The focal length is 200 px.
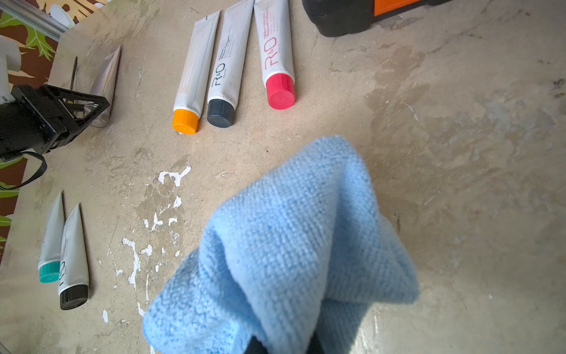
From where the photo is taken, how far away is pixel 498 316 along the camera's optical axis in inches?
4.93

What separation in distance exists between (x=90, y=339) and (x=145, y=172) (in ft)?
0.780

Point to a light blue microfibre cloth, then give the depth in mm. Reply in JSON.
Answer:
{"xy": [291, 245], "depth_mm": 68}

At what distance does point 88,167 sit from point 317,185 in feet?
1.570

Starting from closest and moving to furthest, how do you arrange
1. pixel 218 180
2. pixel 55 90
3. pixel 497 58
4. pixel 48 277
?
pixel 497 58 → pixel 218 180 → pixel 55 90 → pixel 48 277

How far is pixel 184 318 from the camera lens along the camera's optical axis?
0.081m

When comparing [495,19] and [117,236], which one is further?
[117,236]

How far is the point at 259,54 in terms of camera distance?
0.243m

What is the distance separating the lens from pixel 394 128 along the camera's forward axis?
16.8 centimetres

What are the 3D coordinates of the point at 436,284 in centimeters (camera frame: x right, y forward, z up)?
(11.0, 14.0, -7.1)

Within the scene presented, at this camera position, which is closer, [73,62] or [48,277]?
[48,277]

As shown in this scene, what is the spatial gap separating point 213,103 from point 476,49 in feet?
0.774

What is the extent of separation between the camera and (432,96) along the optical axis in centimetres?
16.0

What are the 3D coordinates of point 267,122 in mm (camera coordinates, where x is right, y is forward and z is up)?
(-16, 221, 56)

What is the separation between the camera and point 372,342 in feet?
0.490

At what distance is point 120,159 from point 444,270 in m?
0.439

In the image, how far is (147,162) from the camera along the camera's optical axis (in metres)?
0.299

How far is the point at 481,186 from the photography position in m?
0.139
